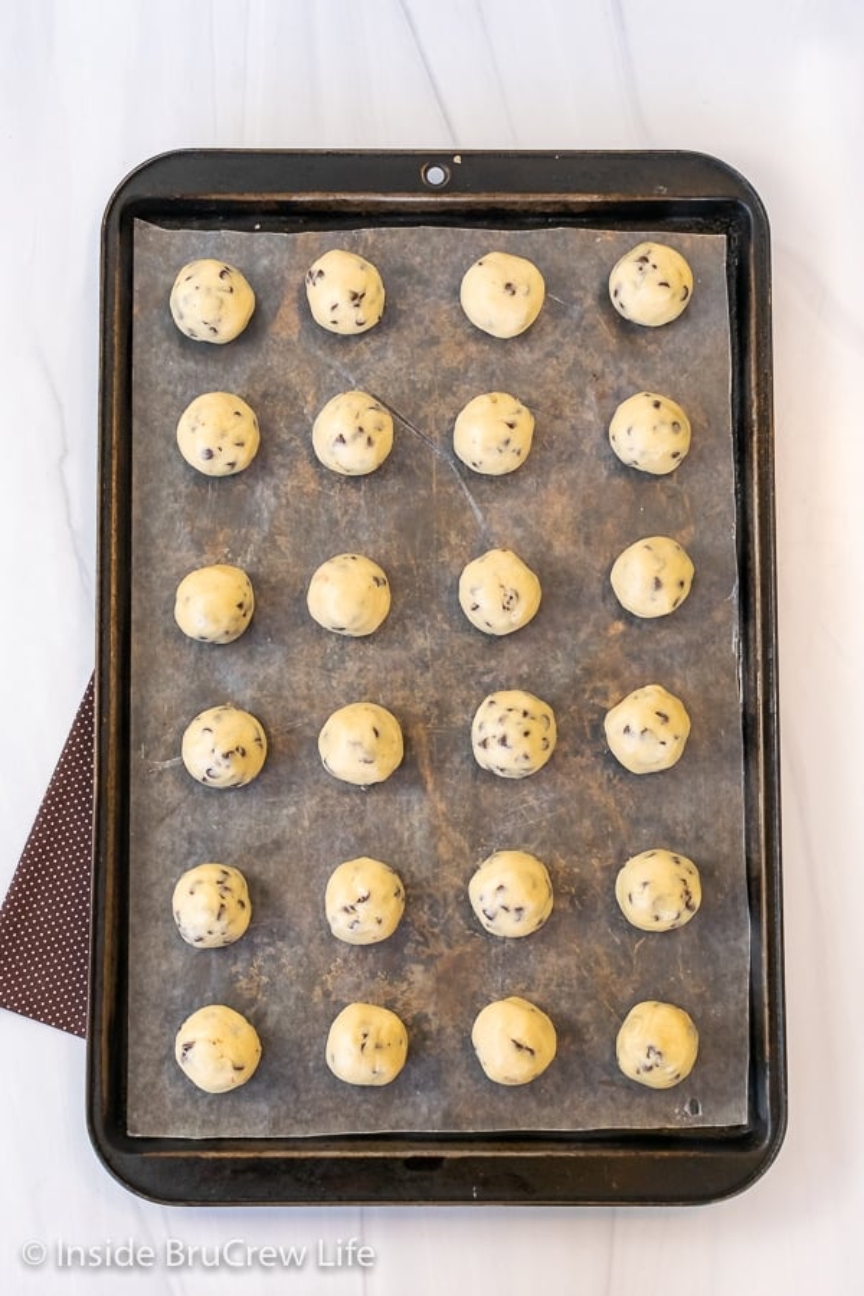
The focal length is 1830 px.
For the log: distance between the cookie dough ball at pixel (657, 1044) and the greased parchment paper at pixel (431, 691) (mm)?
174
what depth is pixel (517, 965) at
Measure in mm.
770
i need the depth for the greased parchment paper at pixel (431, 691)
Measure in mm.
783
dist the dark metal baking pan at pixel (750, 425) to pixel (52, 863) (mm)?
354
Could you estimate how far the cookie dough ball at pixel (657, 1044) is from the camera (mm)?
748
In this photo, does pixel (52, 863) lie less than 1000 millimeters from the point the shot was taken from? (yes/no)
Yes
